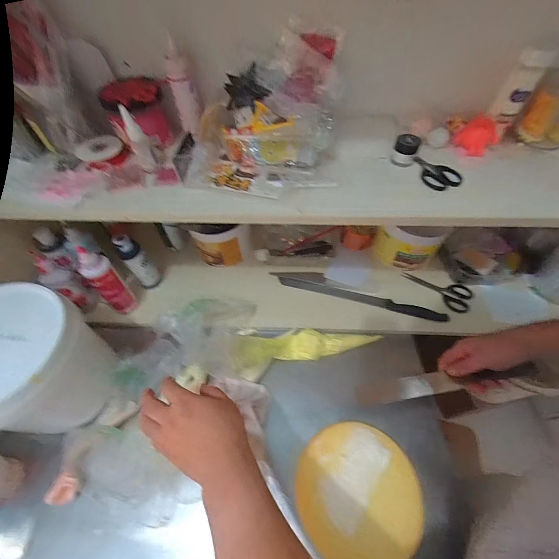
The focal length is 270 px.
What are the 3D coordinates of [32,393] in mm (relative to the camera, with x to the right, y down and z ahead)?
(-329, 151, 365)

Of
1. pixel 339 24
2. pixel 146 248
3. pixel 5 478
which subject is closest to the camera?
pixel 339 24

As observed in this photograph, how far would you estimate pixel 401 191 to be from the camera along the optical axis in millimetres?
413

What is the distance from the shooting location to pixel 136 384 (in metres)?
0.505

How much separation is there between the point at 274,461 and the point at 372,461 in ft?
0.511

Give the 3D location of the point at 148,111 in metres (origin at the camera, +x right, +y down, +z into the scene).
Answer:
(-0.203, -0.259, 0.424)

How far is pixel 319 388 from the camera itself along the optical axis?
532mm

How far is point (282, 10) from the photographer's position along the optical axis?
363 millimetres

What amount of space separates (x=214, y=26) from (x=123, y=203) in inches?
12.11

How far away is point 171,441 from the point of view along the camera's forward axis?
299 millimetres

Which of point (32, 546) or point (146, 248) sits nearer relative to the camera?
point (32, 546)

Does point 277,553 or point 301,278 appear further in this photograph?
point 301,278

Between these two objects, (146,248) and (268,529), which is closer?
(268,529)

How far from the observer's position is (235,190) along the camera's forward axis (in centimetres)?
42.0

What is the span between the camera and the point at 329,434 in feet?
1.497

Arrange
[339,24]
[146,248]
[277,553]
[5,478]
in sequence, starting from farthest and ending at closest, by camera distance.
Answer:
[146,248], [5,478], [339,24], [277,553]

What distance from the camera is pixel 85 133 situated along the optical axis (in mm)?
480

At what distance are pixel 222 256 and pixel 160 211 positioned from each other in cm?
23.8

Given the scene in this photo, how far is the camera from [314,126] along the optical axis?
42.4 cm

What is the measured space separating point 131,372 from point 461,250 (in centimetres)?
75.8

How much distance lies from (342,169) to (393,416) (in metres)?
0.449

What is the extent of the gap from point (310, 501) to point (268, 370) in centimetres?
20.9

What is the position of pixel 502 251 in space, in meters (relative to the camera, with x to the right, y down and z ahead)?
(0.512, -0.065, 0.629)
